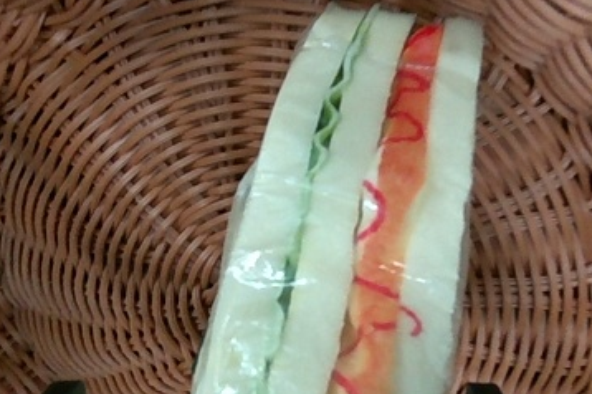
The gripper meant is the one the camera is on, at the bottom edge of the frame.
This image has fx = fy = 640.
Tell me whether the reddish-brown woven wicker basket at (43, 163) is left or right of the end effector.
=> left
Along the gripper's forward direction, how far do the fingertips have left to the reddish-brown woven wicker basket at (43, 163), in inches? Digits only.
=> 2.6
